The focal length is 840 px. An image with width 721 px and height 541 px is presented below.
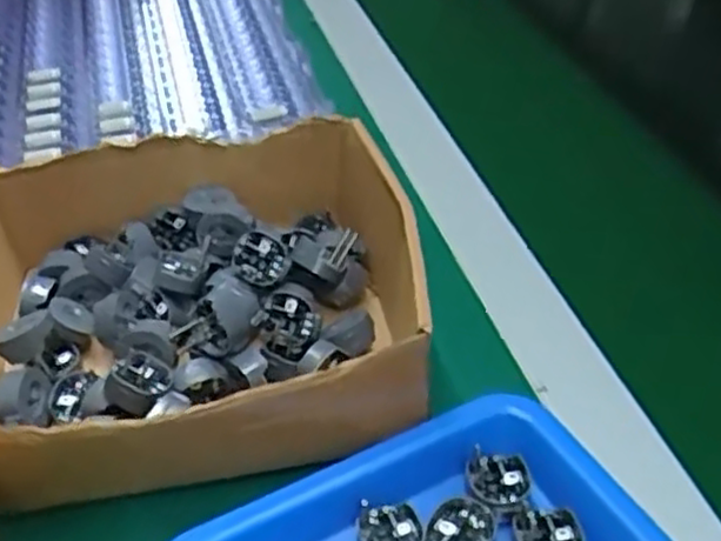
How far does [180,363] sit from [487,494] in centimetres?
14.8

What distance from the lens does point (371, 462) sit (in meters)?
0.340

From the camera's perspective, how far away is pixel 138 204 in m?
0.481

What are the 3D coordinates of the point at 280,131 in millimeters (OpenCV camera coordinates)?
(-44, -76, 459)

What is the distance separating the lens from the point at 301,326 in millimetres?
398

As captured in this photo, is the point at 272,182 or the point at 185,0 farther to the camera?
the point at 185,0

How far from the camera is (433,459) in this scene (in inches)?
13.81

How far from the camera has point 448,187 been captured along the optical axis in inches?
23.07

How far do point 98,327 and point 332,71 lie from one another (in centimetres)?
31.9

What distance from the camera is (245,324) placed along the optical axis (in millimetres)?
390

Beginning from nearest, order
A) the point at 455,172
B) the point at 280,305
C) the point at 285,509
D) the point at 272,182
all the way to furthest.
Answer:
the point at 285,509, the point at 280,305, the point at 272,182, the point at 455,172

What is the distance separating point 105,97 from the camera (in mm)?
514

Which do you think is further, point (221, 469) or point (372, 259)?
point (372, 259)

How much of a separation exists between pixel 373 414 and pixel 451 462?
0.038 m

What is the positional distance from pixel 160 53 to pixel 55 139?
0.120 meters

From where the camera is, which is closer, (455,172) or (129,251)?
(129,251)

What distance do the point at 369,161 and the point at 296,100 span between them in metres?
0.106

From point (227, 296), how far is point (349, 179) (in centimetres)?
10.0

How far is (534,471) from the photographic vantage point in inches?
13.67

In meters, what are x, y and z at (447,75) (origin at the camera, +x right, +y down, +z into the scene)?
(0.126, -0.286, 1.250)

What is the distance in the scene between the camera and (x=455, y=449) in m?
0.352

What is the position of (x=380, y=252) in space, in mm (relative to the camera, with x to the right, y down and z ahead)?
(10, -9, 435)

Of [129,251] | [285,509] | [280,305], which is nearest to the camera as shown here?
[285,509]
